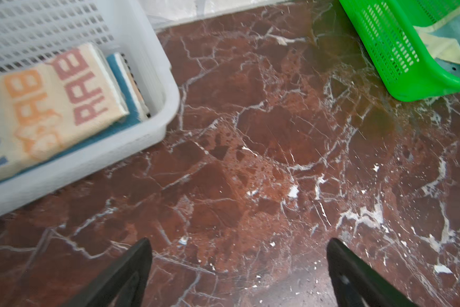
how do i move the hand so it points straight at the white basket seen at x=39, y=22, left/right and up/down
28.4 cm to the left, then 12.4 cm up
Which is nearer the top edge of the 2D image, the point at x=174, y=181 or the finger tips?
The point at x=174, y=181
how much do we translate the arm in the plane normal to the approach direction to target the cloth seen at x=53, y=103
25.3 cm to the left, then 3.0 cm up
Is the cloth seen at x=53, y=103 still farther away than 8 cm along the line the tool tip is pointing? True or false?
True
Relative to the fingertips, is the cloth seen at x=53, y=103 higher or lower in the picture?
Higher
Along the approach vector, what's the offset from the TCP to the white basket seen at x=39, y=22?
Approximately 24.5 cm
